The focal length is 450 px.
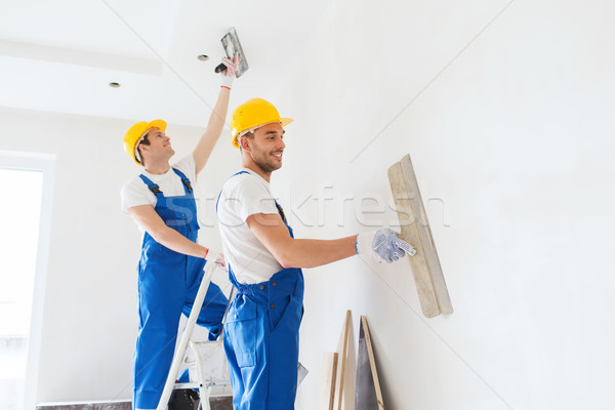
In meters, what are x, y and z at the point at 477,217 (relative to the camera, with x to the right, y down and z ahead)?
(0.44, 0.03, 1.17)

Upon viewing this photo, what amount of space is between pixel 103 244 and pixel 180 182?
1648 mm

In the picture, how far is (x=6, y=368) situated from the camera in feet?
11.1

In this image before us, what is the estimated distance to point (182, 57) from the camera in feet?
9.40

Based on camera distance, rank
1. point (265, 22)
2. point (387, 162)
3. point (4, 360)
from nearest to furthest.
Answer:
point (387, 162) < point (265, 22) < point (4, 360)

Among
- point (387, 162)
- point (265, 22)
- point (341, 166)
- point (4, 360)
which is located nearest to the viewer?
point (387, 162)

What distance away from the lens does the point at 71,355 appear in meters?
3.39

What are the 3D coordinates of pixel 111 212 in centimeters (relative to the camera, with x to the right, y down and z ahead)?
(-160, 6, 369)

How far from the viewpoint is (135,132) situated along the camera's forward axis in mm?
2361

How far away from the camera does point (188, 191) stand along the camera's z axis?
238 cm

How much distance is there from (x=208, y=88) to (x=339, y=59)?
1407 millimetres

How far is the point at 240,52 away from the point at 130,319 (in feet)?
7.33

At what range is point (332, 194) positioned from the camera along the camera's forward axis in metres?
2.20

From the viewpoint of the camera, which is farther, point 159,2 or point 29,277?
point 29,277

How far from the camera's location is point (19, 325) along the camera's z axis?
349cm

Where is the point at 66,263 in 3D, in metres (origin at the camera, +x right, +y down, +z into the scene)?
(-1.88, 0.46, 3.51)

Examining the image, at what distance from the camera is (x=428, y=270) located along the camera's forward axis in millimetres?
1324

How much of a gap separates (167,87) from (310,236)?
165 cm

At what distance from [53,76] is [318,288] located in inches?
91.8

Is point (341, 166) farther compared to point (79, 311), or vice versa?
point (79, 311)

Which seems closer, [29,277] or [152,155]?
[152,155]

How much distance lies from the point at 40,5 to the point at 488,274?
9.27 ft

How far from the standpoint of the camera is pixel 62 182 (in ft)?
11.9
